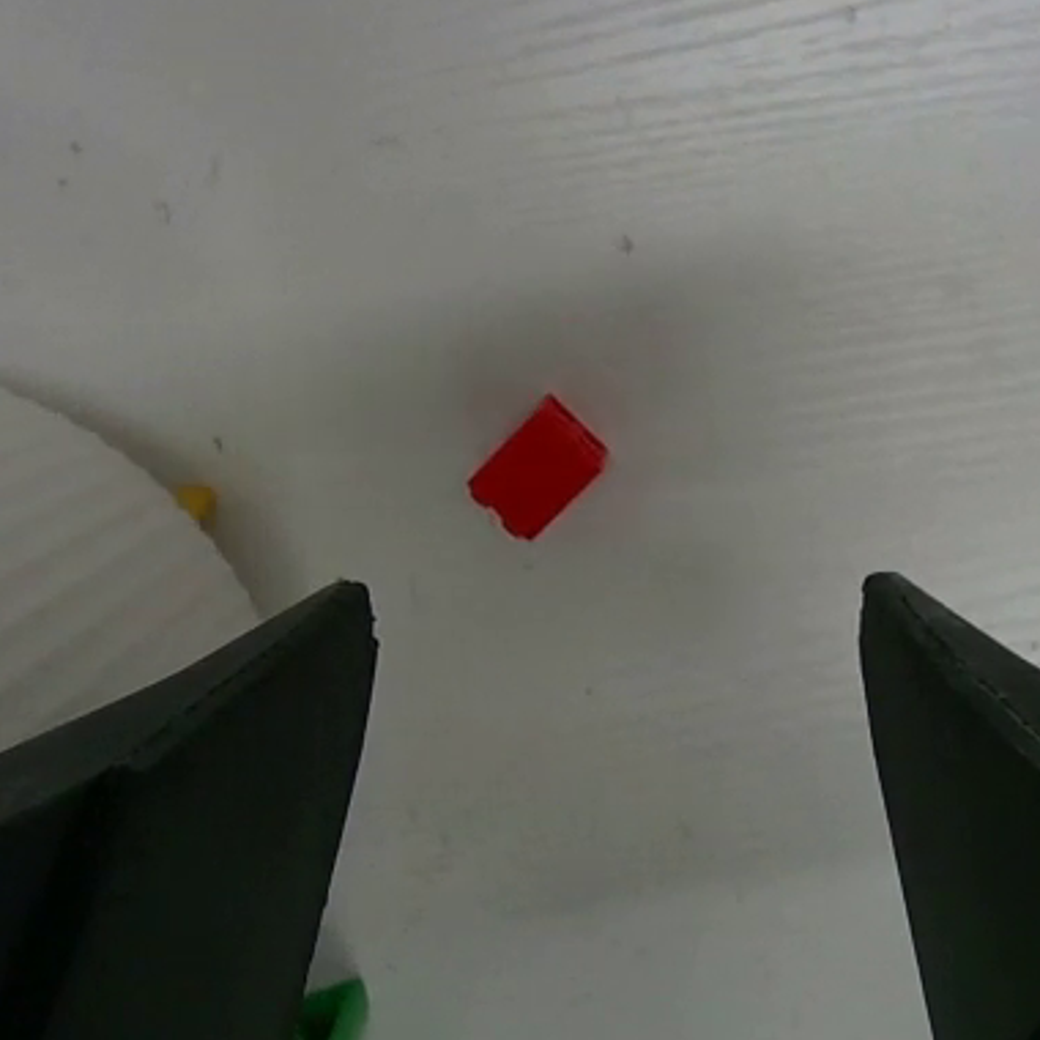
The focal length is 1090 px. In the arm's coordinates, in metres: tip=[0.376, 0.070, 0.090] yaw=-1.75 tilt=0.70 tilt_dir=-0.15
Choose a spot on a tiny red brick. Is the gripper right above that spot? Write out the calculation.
Tiny red brick: pixel (537, 466)
Spot straight below the gripper: (637, 508)
Error right in the picture: about -0.017 m
Error up in the picture: about 0.010 m
Picture right, in the arm's axes = (cos(yaw), sin(yaw)) = (cos(-1.75), sin(-1.75)) = (-0.178, -0.984)
Picture up, in the arm's axes = (-sin(yaw), cos(yaw)) = (0.984, -0.178)
Move = error right * picture right + error up * picture up = -0.017 * (-0.178, -0.984) + 0.010 * (0.984, -0.178) = (0.013, 0.015) m
Target = tip + move = (0.376, 0.070) + (0.013, 0.015) = (0.389, 0.085) m
Length of the move = sqrt(0.013^2 + 0.015^2) = 0.01985 m
Lined up (within 0.02 m)? 0.01985 < 0.02, so yes
